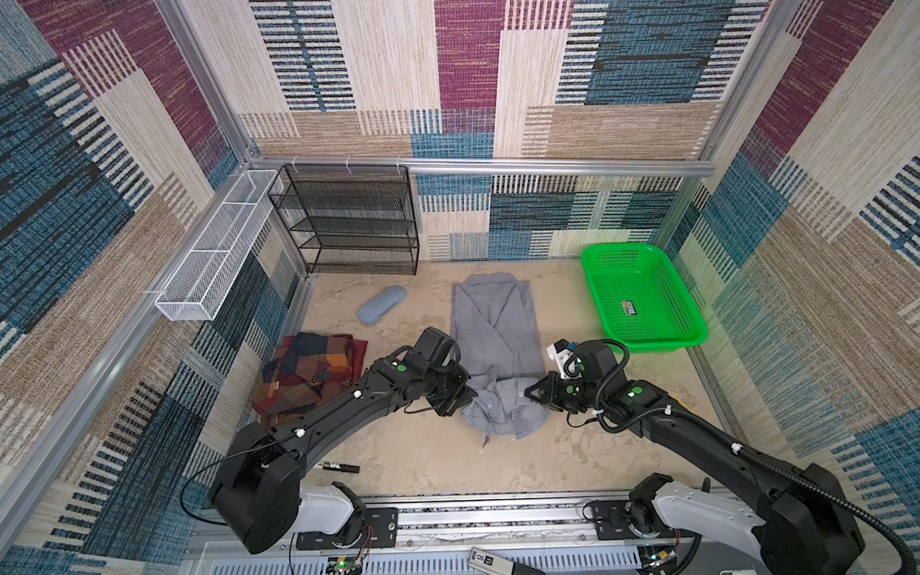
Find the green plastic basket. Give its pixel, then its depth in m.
(641, 305), 1.105 m
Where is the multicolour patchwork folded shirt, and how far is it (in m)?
(279, 376), 0.919 m
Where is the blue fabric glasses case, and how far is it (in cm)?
(390, 297), 111.5 cm
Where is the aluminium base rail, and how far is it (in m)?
(543, 532), 0.745 m
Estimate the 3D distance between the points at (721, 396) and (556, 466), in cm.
50.1
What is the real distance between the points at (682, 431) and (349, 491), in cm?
57.3
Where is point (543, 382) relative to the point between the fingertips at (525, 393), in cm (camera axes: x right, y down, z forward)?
3.0, -3.4, -4.2
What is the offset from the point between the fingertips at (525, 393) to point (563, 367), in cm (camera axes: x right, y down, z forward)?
6.7, -7.0, -6.3
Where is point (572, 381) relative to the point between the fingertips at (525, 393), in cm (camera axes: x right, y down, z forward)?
7.8, -4.7, -9.0
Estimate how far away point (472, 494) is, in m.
0.81
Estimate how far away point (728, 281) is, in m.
0.92
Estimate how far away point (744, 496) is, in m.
0.46
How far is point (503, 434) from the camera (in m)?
0.81
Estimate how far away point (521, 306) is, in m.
1.09
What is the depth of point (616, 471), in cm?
82.1
